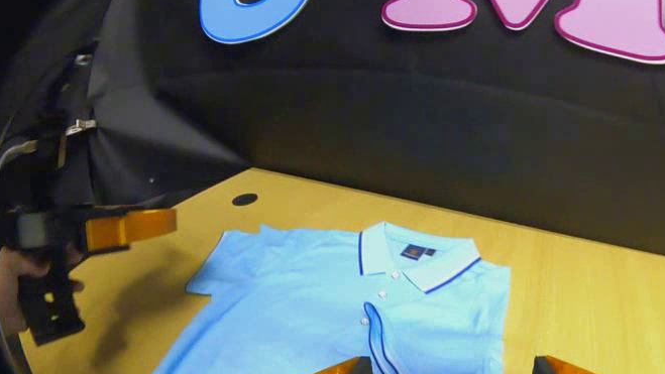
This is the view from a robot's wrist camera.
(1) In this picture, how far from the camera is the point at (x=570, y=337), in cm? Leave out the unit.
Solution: 23.0
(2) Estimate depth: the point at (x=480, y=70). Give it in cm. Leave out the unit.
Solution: 33.5
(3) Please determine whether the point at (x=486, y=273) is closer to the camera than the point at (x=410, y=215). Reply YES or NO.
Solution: YES.
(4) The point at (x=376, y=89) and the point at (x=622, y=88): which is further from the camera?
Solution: point at (x=376, y=89)
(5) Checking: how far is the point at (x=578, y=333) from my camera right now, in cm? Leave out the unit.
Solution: 23.1
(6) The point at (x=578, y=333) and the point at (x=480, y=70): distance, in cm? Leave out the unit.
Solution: 36.6
